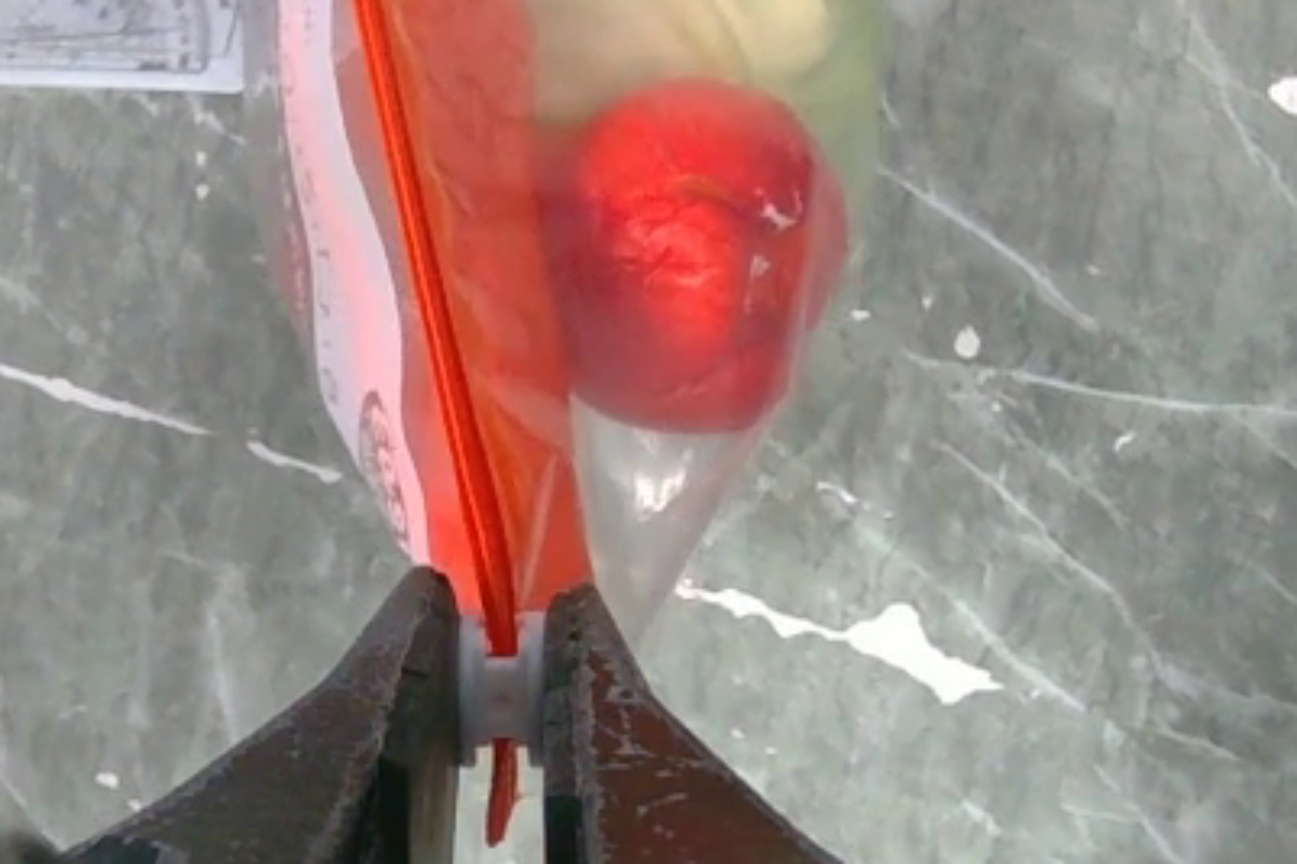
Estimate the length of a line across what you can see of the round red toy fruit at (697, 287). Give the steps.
Real size ≈ 5.7 cm
Endpoints: (697, 82), (697, 432)
Size in pixels = 432 − 82 = 350 px
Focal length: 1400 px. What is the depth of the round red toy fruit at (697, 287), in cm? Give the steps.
Distance = focal length × real size ÷ size in pixels = 1400 × 5.7 ÷ 350 = 22.8 cm
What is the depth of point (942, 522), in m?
0.361
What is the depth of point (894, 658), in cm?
35.7
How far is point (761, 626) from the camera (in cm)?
36.5
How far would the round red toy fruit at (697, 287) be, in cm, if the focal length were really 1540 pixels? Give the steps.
Distance = focal length × real size ÷ size in pixels = 1540 × 5.7 ÷ 350 = 25.1 cm
